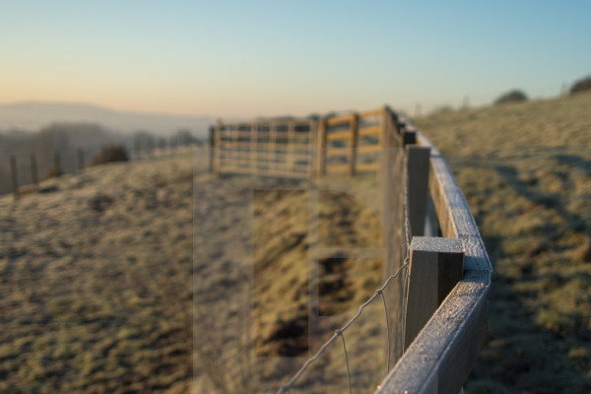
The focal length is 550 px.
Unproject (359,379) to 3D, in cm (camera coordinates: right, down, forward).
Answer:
(53, 153, 444)

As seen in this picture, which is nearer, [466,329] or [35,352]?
[466,329]

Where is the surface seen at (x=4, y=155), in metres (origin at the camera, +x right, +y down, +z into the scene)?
(-23.00, -3.13, 45.13)

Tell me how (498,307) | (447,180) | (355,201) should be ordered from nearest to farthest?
(447,180)
(498,307)
(355,201)

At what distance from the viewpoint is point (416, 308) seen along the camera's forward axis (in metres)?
1.39

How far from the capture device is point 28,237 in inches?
506

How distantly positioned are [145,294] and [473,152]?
758 centimetres

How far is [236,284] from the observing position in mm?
9173

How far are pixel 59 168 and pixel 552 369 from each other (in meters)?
27.8

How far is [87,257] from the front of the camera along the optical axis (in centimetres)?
1136

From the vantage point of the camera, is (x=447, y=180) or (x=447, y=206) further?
(x=447, y=180)

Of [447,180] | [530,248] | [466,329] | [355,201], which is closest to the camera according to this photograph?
[466,329]

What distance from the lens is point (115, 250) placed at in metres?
11.8

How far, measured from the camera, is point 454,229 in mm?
1856

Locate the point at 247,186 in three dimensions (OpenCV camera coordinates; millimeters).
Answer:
(-1321, -242, 15607)

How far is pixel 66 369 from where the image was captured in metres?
6.65

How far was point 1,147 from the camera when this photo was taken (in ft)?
169

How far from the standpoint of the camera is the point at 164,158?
2709cm

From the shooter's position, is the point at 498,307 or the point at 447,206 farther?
the point at 498,307

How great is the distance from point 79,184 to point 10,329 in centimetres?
1321

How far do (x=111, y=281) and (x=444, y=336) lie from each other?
961 centimetres

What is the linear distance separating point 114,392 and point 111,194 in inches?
475

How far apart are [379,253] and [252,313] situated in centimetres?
198
